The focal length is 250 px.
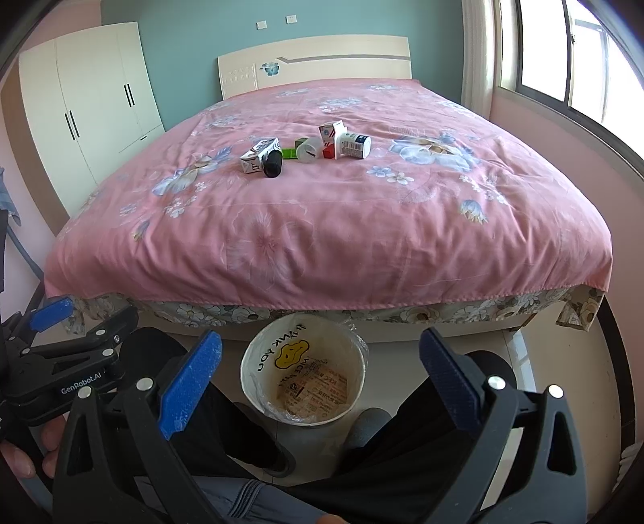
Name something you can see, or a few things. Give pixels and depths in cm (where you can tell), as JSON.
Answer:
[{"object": "black cylinder", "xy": [272, 163], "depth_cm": 43.0}, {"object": "white trash bin", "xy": [304, 373], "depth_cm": 67.0}, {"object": "window", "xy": [583, 53]}, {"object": "white round lid", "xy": [308, 149], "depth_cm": 47.7}]

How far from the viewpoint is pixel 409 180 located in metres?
0.39

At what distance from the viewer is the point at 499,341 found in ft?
2.25

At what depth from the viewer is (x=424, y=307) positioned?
446mm

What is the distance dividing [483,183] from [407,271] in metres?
0.26

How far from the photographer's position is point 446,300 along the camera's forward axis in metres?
0.39

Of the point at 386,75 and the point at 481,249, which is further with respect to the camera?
the point at 386,75

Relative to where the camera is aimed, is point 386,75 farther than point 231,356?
Yes

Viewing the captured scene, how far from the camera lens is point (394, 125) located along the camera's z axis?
61.3 centimetres

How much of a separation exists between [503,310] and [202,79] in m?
2.90

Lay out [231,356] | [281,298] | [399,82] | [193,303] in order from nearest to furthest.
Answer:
[281,298], [193,303], [231,356], [399,82]

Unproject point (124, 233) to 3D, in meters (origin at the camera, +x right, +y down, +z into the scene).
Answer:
(-0.417, -0.066, 0.402)

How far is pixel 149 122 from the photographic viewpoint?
6.179 feet

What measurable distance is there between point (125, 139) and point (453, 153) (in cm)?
264.6

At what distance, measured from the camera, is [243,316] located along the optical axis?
1.703 feet

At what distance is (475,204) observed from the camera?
348 mm

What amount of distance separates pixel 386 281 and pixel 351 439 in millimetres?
459

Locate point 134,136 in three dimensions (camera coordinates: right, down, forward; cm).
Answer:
(-187.1, -129.6, 171.4)
